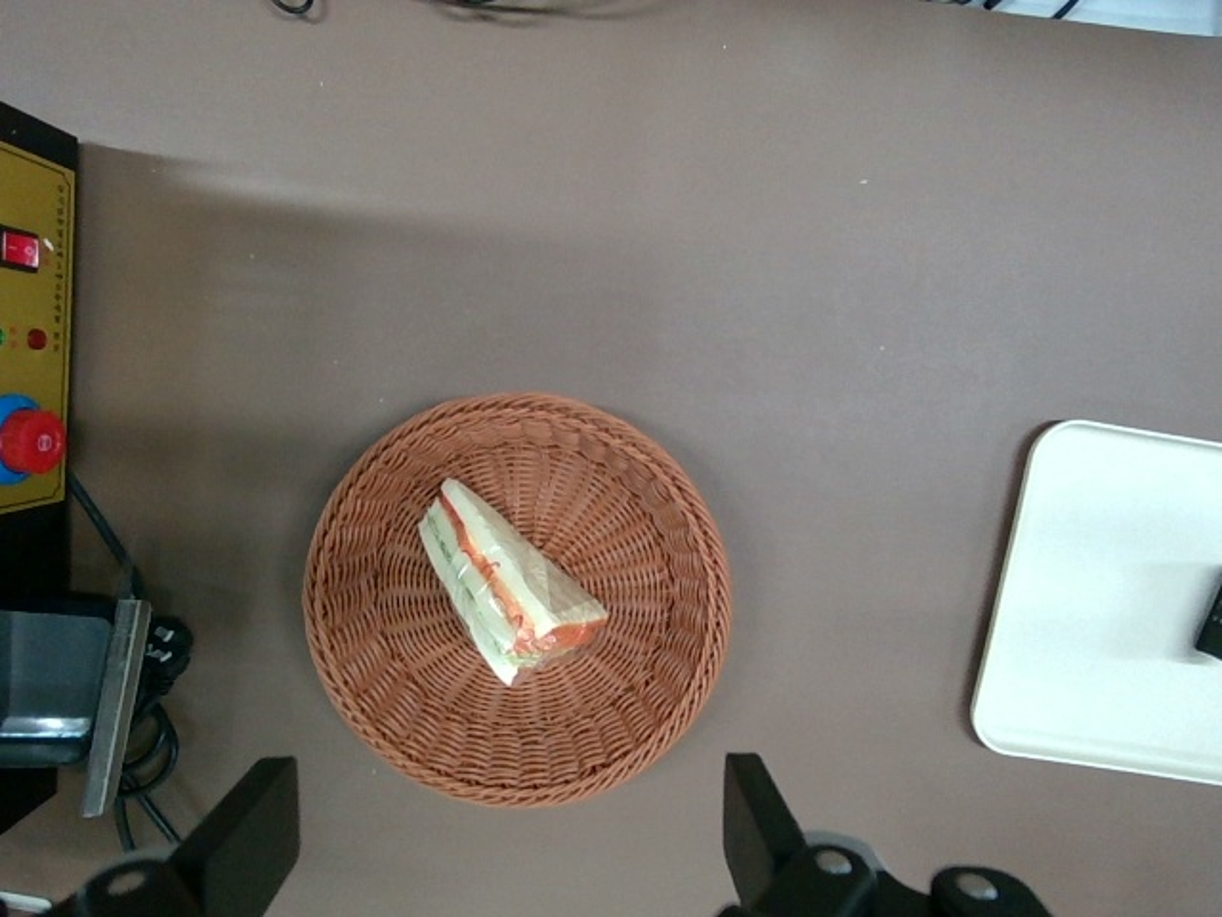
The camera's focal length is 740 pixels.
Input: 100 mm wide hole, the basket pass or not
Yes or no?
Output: No
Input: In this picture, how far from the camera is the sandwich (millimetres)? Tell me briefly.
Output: Roughly 451 mm from the viewpoint.
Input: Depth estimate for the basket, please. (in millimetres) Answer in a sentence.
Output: The camera is 532 mm from the basket.
